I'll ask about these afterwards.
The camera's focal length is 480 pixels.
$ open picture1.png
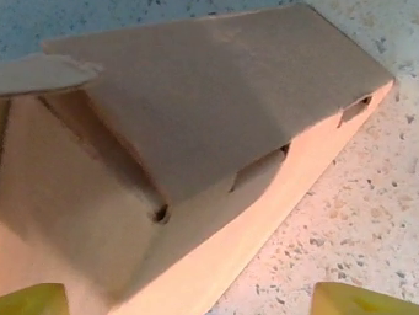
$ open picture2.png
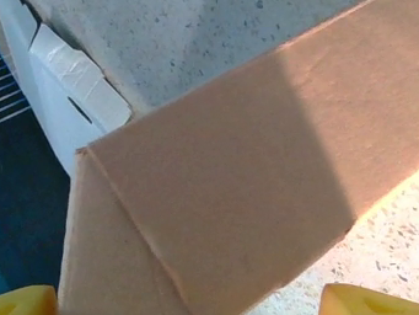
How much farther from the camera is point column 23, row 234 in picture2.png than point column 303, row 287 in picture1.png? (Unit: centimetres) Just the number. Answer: 58
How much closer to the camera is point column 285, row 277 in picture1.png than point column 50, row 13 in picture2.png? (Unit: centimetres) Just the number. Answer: 23
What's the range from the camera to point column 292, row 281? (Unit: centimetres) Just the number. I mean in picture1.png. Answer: 20
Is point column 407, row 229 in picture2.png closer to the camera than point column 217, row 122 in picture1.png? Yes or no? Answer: No
